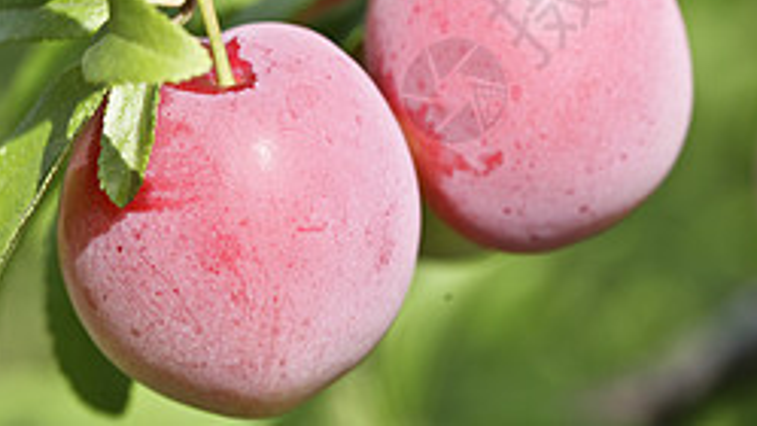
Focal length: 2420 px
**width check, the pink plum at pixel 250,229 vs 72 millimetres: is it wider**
nope

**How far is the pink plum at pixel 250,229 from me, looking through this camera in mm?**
232

